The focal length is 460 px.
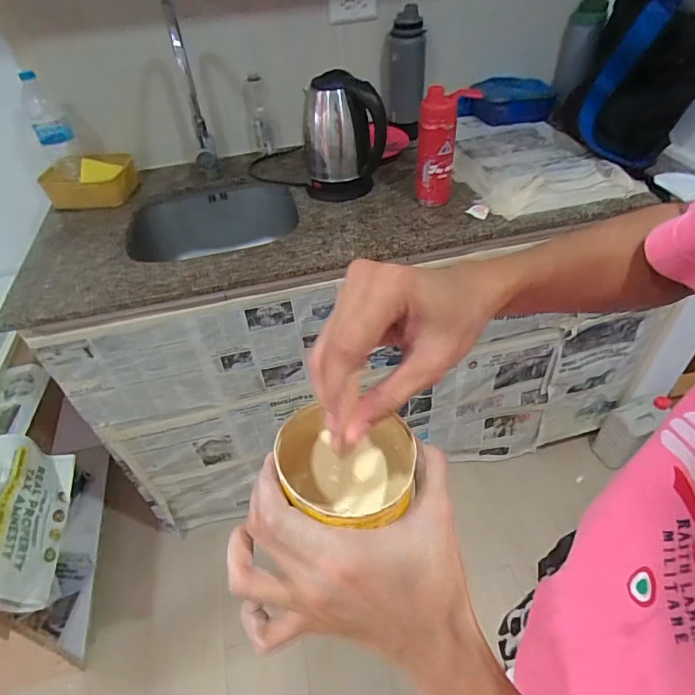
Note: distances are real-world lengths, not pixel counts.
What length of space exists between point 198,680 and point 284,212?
4.111ft

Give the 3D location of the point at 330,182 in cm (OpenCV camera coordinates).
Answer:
(-3.8, -37.5, 105.2)

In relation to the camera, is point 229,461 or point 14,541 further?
point 229,461

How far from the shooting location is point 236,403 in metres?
1.11

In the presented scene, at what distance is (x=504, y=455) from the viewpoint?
5.222ft

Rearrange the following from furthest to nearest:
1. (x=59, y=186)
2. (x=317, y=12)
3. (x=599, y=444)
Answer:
(x=599, y=444) → (x=317, y=12) → (x=59, y=186)

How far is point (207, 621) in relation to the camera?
51.43 inches

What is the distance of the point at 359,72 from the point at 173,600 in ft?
5.41

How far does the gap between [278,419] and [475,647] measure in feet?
3.17

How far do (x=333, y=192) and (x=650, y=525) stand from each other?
909 millimetres

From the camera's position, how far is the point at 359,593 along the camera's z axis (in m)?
0.24

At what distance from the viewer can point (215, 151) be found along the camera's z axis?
1.23 metres

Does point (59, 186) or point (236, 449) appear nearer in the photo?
point (59, 186)

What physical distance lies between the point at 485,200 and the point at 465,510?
94.5 centimetres

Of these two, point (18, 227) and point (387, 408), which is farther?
point (18, 227)

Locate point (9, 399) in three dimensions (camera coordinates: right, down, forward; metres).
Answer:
(-0.775, 0.118, 1.062)

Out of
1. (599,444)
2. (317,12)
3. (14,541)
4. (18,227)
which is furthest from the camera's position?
(599,444)

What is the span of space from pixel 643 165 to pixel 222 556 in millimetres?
1528

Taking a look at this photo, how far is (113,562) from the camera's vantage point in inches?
53.54

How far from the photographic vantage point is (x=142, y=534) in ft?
4.72

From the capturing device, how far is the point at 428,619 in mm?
248

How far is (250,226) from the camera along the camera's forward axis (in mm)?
1268

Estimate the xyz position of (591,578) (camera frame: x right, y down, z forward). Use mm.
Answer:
(198, 186, 374)
